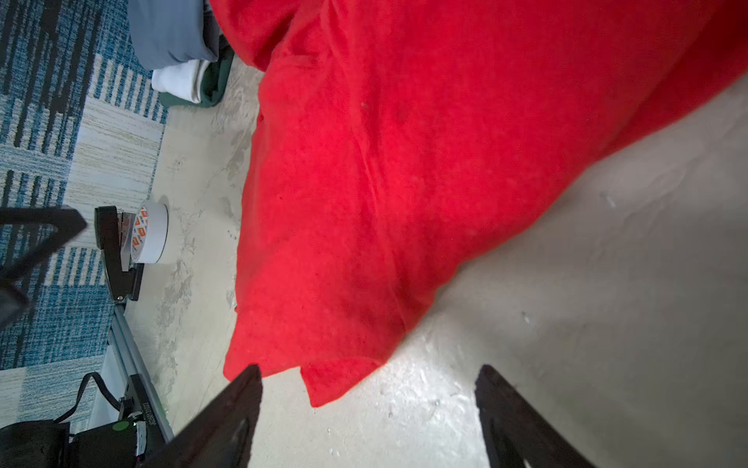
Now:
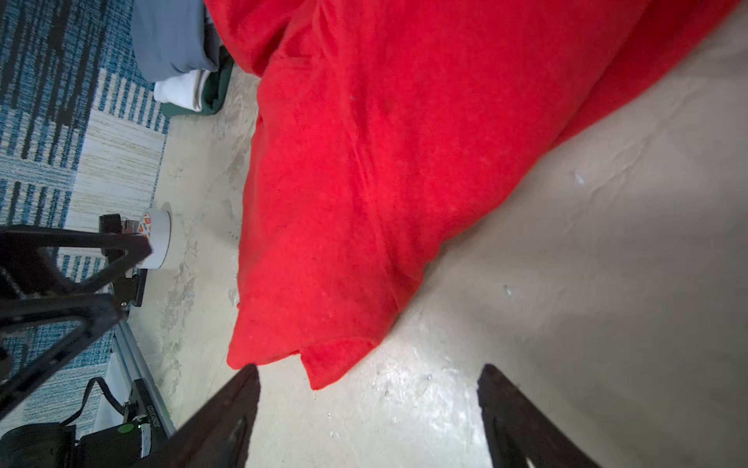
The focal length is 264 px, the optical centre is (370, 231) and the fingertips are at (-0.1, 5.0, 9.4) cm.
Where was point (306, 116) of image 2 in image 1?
[311, 120]
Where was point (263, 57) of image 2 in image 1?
[265, 50]
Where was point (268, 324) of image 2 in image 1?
[266, 338]
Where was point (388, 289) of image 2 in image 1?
[396, 310]
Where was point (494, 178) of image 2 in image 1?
[521, 202]
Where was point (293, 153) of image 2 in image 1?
[297, 160]
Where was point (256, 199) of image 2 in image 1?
[256, 205]
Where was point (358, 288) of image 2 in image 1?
[364, 307]
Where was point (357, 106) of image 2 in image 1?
[369, 114]
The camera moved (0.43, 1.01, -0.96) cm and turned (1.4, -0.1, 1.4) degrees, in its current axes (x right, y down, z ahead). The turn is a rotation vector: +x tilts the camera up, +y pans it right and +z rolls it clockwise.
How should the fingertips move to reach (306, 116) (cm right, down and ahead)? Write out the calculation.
Same point in image 1: (311, 120)
Lens distortion: small
With the camera's turn undone = (311, 120) rotated by (-1.4, 0.1, -1.4) degrees = (309, 129)
Shift in y = 129 − 116 = 13 px
Pixels from centre = 129 − 231 = -102 px
Depth = (focal length × move down − pixels from centre × move ahead) ÷ shift = (264 × 1.01 − (-102) × (-0.96)) ÷ 13 = (266.64 − 97.92) ÷ 13 = 168.72 ÷ 13 = 13.0 cm
Right of the camera ≈ -3.2 cm
Down from the camera ≈ -5.3 cm
From the fingertips = (right, down, depth) − fingertips = (-3.2, -5.3, 13.0) − (-0.1, 5.0, 9.4) = (-3.1, -10.3, 3.6) cm
Between the fingers? no
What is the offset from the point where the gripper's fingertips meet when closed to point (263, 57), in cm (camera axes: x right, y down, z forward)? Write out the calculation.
Same point in image 1: (265, 50)
Lens distortion: small
With the camera's turn undone = (265, 50) rotated by (-1.4, 0.1, -1.4) degrees = (263, 62)
Shift in y = 62 − 57 = 5 px, too small to triangulate
Estimated depth ≈ 16.8 cm
Right of the camera ≈ -6.8 cm
Down from the camera ≈ -10.4 cm
From the fingertips = (right, down, depth) − fingertips = (-6.8, -10.4, 16.8) − (-0.1, 5.0, 9.4) = (-6.7, -15.4, 7.4) cm
Between the fingers? no
